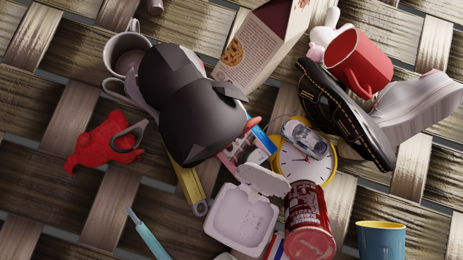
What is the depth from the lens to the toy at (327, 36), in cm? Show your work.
Edges: (349, 23), (314, 61)
True size parallel to the image plane ≈ 10.3 cm
Size in the image = √((349 - 314)² + (61 - 23)²) = 52 px
Focal length ≈ 330 px
Distance from the camera = focal length · true size / size in the image = 330 · 10.3 / 52 = 65.4 cm
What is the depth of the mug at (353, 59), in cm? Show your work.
Edges: (333, 39), (383, 88)
True size parallel to the image plane ≈ 12.5 cm
Size in the image = √((383 - 333)² + (88 - 39)²) = 70 px
Distance from the camera = focal length · true size / size in the image = 330 · 12.5 / 70 = 58.9 cm
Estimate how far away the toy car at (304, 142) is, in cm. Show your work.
Edges: (283, 123), (326, 154)
True size parallel to the image plane ≈ 8.8 cm
Size in the image = √((326 - 283)² + (154 - 123)²) = 53 px
Distance from the camera = focal length · true size / size in the image = 330 · 8.8 / 53 = 54.8 cm
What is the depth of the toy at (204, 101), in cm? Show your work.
Edges: (154, 44), (224, 149)
True size parallel to the image plane ≈ 18.5 cm
Size in the image = √((224 - 154)² + (149 - 44)²) = 126 px
Distance from the camera = focal length · true size / size in the image = 330 · 18.5 / 126 = 48.5 cm
